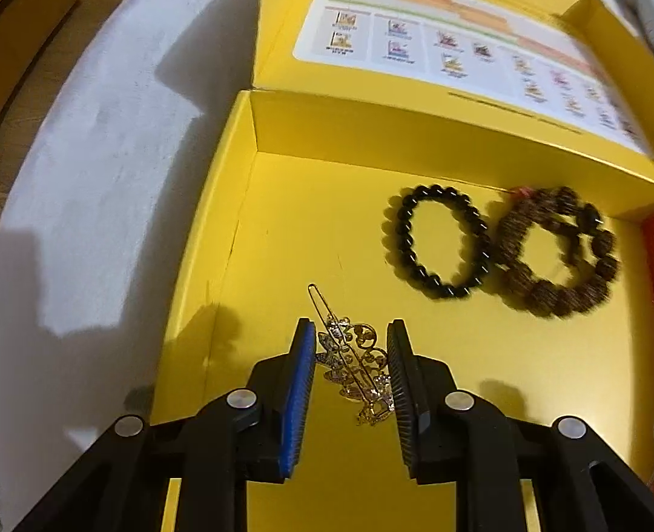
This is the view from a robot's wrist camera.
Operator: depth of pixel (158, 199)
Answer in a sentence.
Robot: It's roughly 201 millimeters from the lens.
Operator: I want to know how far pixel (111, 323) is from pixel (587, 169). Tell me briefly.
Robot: Approximately 307 millimeters.
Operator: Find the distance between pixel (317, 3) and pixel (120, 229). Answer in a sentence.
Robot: I get 206 millimeters.
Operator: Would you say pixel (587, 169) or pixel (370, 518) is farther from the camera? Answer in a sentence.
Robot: Pixel (587, 169) is farther.
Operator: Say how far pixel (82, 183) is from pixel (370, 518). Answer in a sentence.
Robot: I'd say 264 millimeters.
